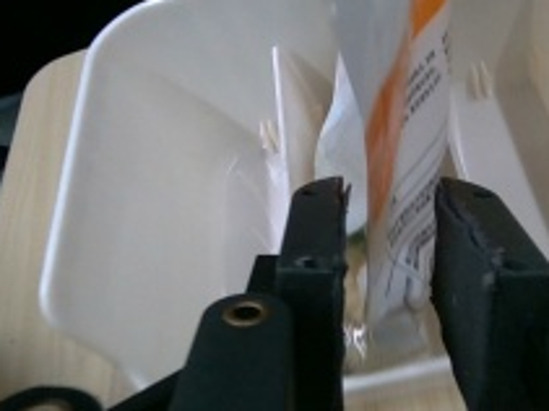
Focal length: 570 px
closest between the surface at <76, 193> and the surface at <292, 42> = The surface at <76, 193>
nearest pick (the surface at <162, 329>, the surface at <53, 310>) = The surface at <53, 310>
sensor-to-surface at <79, 149> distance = 19.1 cm
